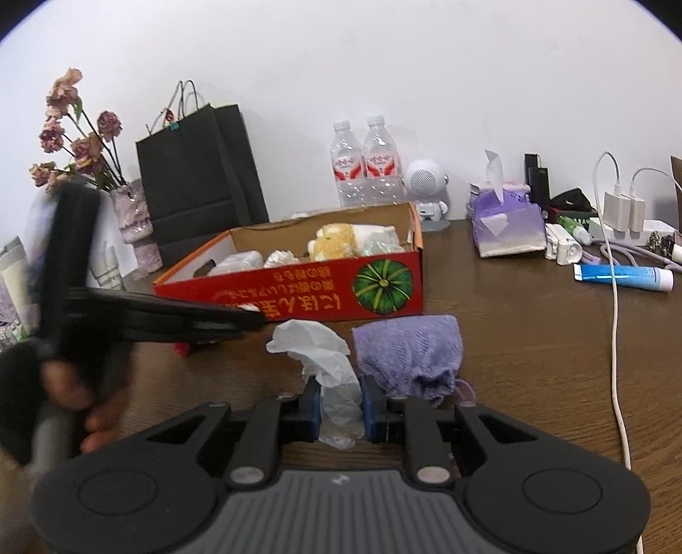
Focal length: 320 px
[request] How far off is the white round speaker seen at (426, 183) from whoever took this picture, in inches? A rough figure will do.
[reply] 20 in from the camera.
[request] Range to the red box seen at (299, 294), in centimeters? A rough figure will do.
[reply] About 32 cm.
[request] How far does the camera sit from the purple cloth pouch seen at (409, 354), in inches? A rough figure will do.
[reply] Looks like 8 in.
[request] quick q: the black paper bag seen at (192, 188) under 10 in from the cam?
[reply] No.
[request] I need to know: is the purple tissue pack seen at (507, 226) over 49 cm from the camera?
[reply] No.
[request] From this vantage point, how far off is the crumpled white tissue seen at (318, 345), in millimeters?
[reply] Somewhere near 133 mm.
